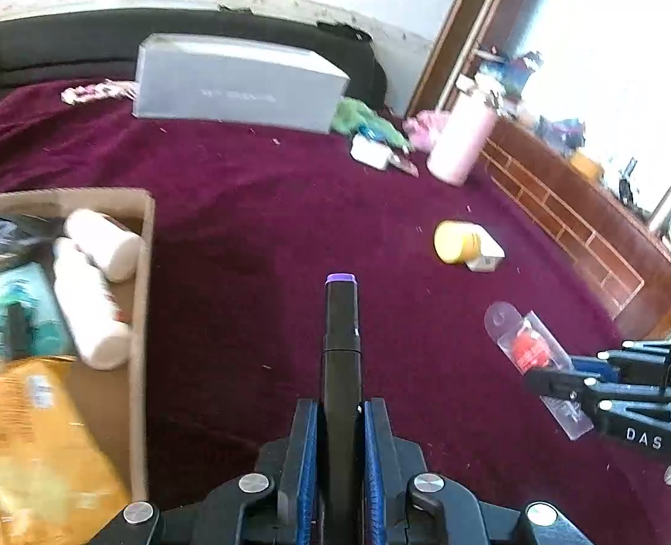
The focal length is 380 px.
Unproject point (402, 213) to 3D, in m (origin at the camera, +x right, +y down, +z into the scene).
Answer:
(0.075, -0.067, 0.417)

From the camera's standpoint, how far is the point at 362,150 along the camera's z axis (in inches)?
19.41

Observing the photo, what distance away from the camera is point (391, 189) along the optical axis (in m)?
0.460

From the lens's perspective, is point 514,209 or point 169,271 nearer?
point 169,271

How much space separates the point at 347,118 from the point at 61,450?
60.4cm

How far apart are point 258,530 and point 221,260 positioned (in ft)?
0.730

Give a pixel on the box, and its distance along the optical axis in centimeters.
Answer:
[139,352], 14.8 centimeters

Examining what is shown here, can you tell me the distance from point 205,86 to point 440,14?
5.788 feet

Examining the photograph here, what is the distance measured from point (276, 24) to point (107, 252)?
5.013 ft

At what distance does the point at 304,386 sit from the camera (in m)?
0.207

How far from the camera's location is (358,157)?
1.634ft

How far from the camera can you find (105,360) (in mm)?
160

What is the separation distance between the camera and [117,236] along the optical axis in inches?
7.87

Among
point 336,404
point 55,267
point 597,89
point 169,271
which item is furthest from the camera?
point 597,89

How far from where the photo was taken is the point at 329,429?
10.7 cm

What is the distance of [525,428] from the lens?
23.2 cm

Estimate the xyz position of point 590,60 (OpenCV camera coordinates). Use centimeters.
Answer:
(91.0, -80.9, 96.2)

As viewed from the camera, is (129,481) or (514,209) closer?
(129,481)
